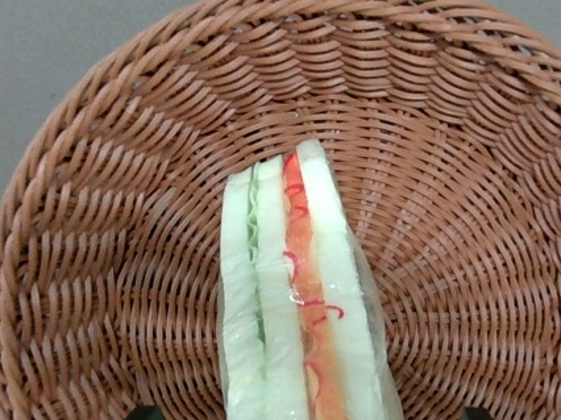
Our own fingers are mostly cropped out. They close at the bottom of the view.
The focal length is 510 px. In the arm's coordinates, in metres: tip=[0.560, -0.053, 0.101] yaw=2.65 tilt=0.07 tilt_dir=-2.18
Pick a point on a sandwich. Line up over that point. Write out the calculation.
Sandwich: at (304, 364)
Going straight down, the gripper lands at: (315, 416)
Offset right in the image: about -0.003 m
Offset up in the image: about 0.019 m
Image right, in the arm's axes = (cos(yaw), sin(yaw)) = (cos(2.65), sin(2.65)) = (-0.882, 0.472)
Image up, in the arm's axes = (-sin(yaw), cos(yaw)) = (-0.472, -0.882)
Move = offset right * image right + offset up * image up = -0.003 * (-0.882, 0.472) + 0.019 * (-0.472, -0.882) = (-0.006, -0.018) m
New position = tip + move = (0.560, -0.053) + (-0.006, -0.018) = (0.554, -0.071) m
Length of the move = sqrt((-0.006)^2 + (-0.018)^2) = 0.019 m
Lined up to begin with (within 0.02 m)? 0.019 < 0.02, so yes
